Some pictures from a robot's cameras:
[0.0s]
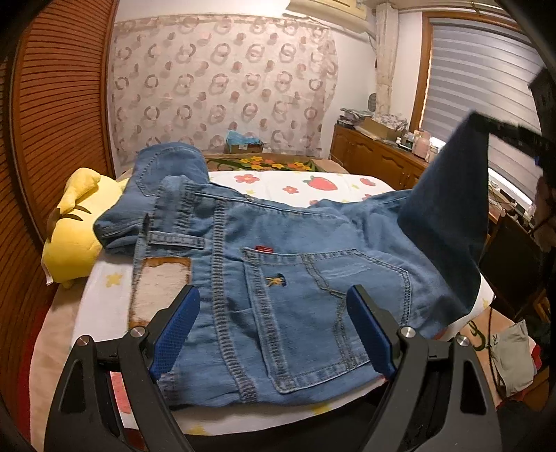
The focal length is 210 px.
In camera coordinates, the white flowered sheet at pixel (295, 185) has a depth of 1.5 ft.
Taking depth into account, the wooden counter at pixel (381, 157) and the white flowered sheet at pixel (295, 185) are 4.6 ft apart.
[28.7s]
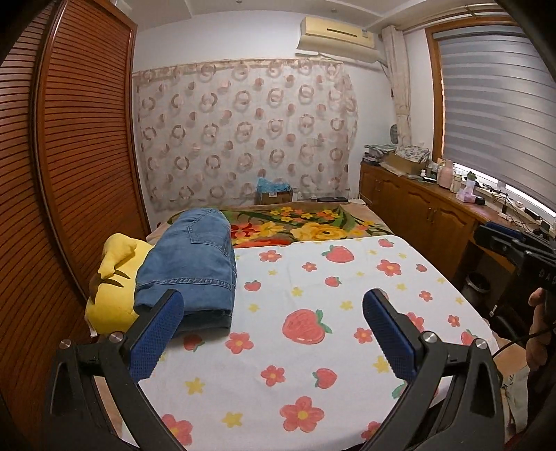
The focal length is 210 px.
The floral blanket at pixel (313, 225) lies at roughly 3.9 ft from the camera.
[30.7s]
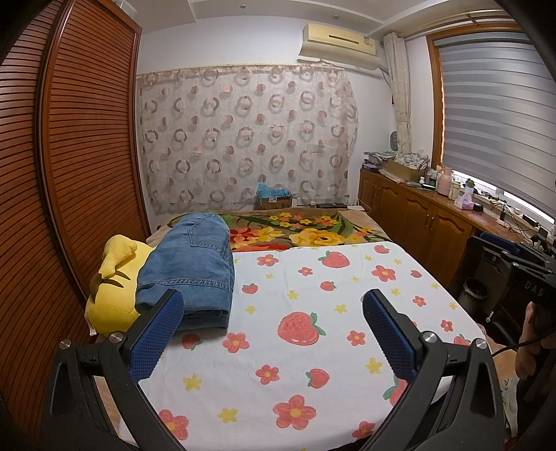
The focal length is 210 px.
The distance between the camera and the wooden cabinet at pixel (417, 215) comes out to 4.5 ft.
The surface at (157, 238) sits 3.5 ft from the camera.
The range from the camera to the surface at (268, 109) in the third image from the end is 5.8 ft.
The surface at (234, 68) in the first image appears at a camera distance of 4.8 ft.
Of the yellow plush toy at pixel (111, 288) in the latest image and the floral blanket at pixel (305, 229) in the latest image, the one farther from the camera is the floral blanket.
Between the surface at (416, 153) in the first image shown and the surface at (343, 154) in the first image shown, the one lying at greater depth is the surface at (343, 154) in the first image shown.
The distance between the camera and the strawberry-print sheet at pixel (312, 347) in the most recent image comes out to 1.0 ft.
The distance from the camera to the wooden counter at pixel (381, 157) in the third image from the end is 4.9 ft.
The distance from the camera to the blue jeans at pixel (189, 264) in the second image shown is 1.1 ft.
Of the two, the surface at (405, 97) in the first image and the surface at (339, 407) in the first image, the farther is the surface at (405, 97) in the first image.
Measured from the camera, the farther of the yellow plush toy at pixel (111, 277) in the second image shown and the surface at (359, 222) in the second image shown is the surface at (359, 222) in the second image shown.
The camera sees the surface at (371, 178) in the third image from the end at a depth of 1.9 ft.
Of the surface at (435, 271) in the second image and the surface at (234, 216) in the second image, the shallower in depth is the surface at (435, 271) in the second image.
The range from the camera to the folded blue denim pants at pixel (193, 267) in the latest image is 1.1 ft.
